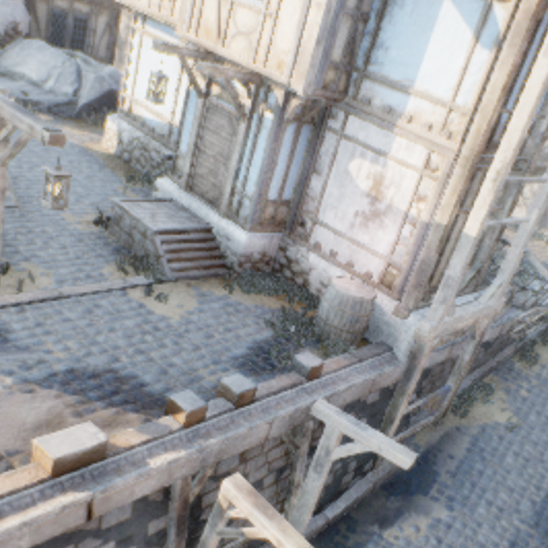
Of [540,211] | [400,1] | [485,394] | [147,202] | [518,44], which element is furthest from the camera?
[485,394]

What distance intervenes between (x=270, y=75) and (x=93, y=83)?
463 inches

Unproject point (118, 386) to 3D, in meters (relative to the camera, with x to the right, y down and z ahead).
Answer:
(-2.25, 1.69, 9.57)

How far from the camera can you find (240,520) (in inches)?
407

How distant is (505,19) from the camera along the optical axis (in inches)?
438

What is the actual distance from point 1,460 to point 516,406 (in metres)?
13.3

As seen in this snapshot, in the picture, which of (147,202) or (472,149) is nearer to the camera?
(472,149)

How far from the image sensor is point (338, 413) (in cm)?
1023

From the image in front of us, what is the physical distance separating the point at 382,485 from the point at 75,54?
18.6 meters

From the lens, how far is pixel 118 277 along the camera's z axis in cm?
1285

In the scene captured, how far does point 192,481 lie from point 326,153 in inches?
292

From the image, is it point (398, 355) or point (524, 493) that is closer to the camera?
point (398, 355)

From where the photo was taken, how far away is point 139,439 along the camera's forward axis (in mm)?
8333

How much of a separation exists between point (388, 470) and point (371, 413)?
179 cm

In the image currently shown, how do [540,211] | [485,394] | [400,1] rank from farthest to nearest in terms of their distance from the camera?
[485,394] → [540,211] → [400,1]

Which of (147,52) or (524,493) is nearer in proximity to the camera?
(524,493)

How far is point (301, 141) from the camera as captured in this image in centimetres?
1396

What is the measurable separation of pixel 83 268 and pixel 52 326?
2.35 metres

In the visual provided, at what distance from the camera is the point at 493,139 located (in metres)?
12.7

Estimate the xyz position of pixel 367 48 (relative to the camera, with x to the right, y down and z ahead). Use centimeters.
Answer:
(177, -408, 1287)

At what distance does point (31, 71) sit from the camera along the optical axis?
23.1m

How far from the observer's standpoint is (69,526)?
7.32m

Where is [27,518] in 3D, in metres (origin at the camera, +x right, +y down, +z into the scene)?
(-2.60, 2.61, 6.82)
